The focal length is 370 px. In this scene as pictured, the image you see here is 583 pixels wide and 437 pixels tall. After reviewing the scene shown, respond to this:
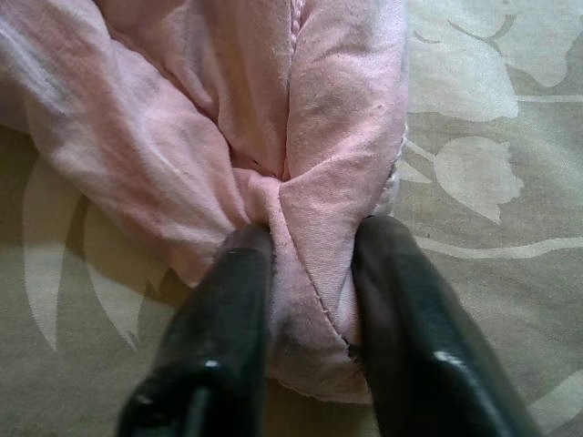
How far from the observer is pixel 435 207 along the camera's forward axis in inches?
4.33

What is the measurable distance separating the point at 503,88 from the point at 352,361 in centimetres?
11.3

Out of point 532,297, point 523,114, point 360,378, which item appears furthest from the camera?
point 523,114

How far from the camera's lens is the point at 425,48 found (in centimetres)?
12.7

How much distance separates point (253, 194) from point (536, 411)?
3.96 inches

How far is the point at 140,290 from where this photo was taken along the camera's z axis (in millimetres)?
103

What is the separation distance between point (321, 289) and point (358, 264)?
13mm

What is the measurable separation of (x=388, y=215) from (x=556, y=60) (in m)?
0.097

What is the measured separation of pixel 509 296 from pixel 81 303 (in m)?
0.125

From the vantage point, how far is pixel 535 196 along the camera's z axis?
11.8 centimetres

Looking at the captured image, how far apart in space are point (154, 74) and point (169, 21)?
0.017 m

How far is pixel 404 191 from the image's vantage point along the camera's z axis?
10.7 centimetres

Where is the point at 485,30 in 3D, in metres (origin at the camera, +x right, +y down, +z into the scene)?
(0.076, -0.071, 0.139)

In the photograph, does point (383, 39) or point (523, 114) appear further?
point (523, 114)

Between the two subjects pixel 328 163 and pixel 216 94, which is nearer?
pixel 328 163

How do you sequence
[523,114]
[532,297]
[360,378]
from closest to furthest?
[360,378] → [532,297] → [523,114]

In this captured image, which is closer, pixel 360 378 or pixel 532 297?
pixel 360 378

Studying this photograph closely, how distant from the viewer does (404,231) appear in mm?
95

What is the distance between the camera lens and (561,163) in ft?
0.403

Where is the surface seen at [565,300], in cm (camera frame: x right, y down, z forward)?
(8.3, 2.6, 10.8)

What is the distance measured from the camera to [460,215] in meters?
0.112

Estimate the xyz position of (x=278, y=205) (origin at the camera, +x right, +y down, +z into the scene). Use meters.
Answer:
(-0.003, -0.002, 0.095)

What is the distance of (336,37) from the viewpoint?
9.6 cm
